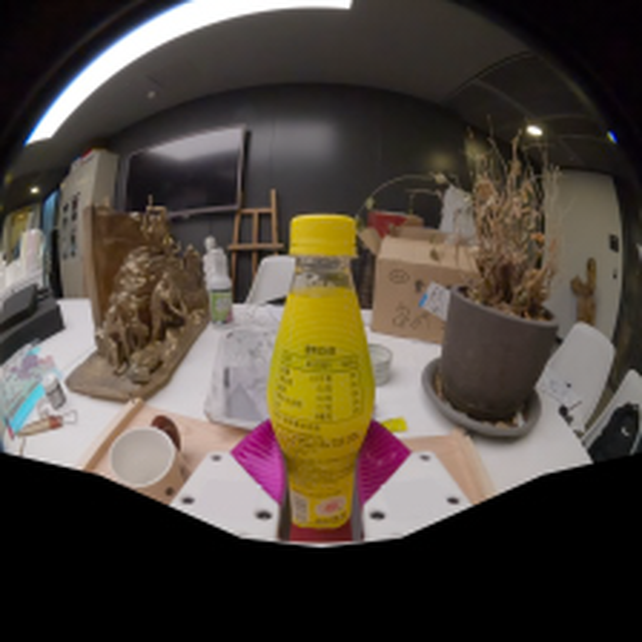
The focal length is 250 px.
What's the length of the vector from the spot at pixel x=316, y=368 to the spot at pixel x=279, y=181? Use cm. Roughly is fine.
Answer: 240 centimeters
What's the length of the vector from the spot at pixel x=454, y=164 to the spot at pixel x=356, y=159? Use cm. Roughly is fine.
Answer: 111 centimeters
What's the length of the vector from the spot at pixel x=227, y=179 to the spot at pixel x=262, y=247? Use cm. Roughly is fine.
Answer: 77 centimeters
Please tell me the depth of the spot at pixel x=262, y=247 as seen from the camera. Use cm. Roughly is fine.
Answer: 220 centimeters
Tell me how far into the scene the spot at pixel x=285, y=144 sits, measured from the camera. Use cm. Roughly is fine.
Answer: 194 centimeters
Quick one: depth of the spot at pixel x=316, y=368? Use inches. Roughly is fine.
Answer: 4 inches
